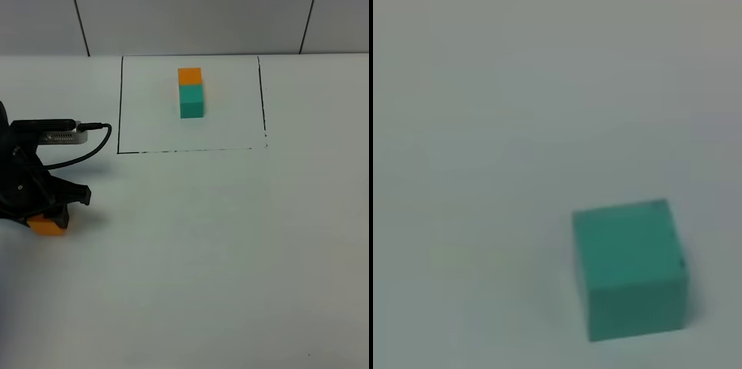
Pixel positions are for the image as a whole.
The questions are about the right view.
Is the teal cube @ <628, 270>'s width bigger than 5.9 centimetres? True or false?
False.
